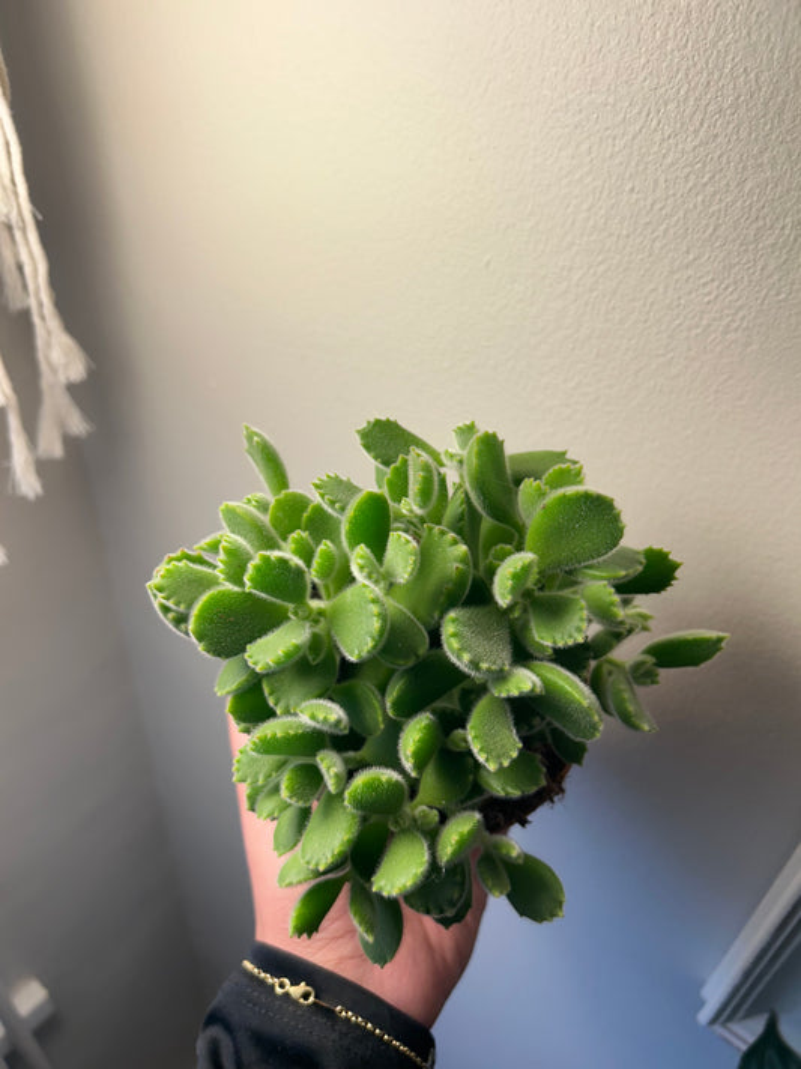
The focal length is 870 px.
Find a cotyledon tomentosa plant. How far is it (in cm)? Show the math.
Location: (420, 663)
Endpoints: (307, 934), (496, 438)
Apparent span = sqrt((496 - 307)**2 + (934 - 438)**2) = 531 px
Real span ~ 15.3 cm
Depth = focal length * real span / apparent span = 870 * 15.3 / 531 = 25.1 cm
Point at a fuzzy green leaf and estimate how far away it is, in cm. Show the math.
Location: (436, 576)
Endpoints: (420, 621), (453, 532)
Apparent span = sqrt((453 - 420)**2 + (621 - 532)**2) = 95 px
Real span ~ 2.6 cm
Depth = focal length * real span / apparent span = 870 * 2.6 / 95 = 23.8 cm
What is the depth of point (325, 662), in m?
0.252
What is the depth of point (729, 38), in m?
0.268
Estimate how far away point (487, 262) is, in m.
0.339
